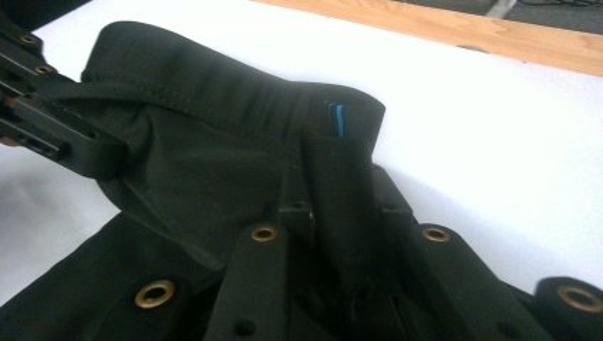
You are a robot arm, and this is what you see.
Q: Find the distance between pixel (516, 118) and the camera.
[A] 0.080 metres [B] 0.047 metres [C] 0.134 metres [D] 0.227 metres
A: D
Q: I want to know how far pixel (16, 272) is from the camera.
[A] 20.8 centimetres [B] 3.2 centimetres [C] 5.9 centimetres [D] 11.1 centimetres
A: A
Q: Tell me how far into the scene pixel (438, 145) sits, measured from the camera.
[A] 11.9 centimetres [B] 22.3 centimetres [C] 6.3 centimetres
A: B
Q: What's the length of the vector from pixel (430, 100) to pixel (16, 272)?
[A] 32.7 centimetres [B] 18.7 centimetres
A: A
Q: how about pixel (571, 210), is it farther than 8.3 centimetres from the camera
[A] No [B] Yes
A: B
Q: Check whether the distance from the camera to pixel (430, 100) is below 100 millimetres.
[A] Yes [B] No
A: B
